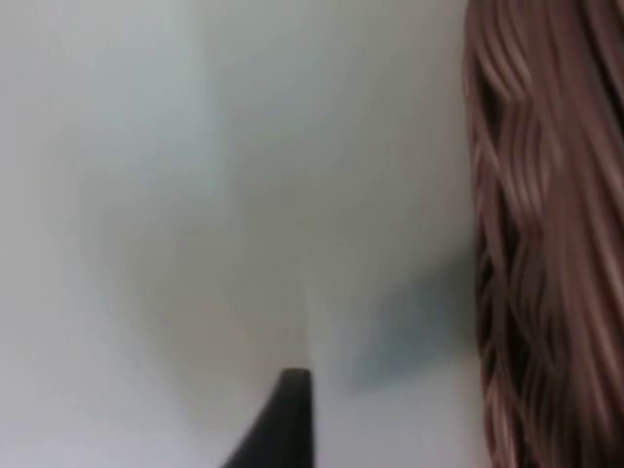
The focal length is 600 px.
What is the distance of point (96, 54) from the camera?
0.385 ft

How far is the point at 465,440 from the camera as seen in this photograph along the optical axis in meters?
0.148

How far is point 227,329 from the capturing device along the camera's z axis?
129 mm

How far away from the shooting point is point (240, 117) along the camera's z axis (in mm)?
126

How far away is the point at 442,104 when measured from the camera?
0.137 m

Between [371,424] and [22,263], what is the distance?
0.273ft

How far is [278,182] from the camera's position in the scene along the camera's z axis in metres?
0.129

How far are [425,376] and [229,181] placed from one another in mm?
65

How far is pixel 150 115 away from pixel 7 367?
57 mm

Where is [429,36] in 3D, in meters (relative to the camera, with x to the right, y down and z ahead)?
(0.025, -0.047, 0.135)

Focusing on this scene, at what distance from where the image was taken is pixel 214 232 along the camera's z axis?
127 mm

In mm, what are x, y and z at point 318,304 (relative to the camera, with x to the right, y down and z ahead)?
(1, 13, 134)

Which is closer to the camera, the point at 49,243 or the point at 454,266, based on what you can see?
the point at 49,243

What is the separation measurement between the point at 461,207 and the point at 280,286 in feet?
0.152

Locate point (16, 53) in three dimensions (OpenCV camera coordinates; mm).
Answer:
(-56, -36, 114)

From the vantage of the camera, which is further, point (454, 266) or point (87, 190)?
point (454, 266)

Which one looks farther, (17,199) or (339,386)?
(339,386)

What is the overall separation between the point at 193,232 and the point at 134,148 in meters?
0.021

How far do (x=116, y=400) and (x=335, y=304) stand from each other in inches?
1.99

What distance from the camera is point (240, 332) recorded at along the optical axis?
130 mm

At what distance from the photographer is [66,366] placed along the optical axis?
122 mm
